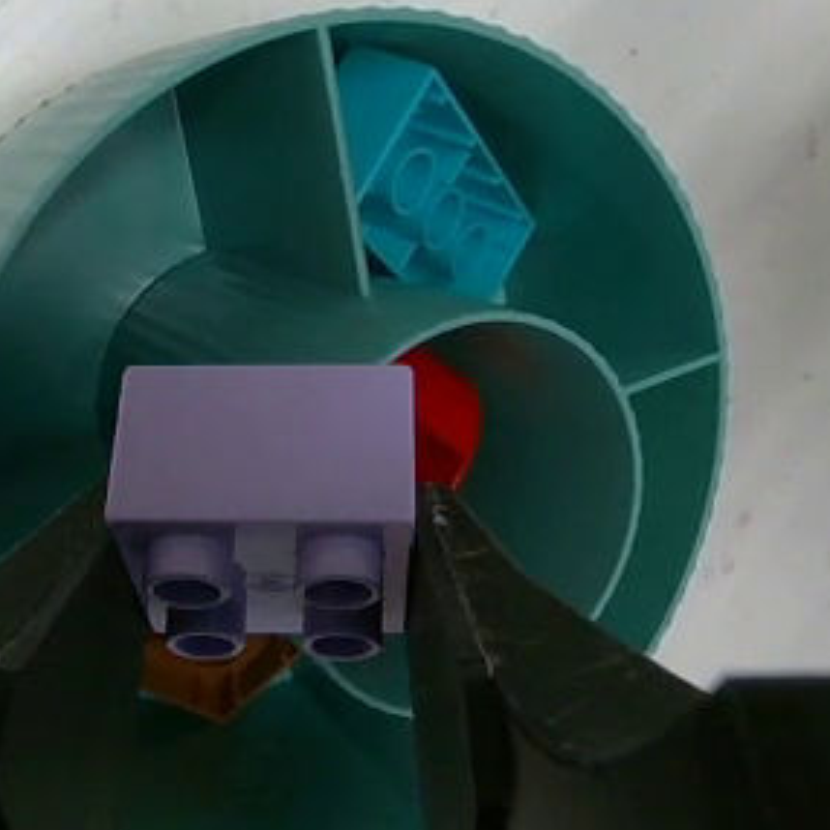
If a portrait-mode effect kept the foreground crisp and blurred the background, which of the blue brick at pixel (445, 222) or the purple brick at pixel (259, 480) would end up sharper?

the purple brick

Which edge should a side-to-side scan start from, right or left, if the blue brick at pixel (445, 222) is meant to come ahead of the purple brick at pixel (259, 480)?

right

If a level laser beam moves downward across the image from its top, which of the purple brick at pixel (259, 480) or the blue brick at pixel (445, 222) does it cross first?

the blue brick

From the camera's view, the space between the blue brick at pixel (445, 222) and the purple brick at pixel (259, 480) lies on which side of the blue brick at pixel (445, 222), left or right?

left

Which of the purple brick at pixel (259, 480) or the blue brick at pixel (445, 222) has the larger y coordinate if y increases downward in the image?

the purple brick

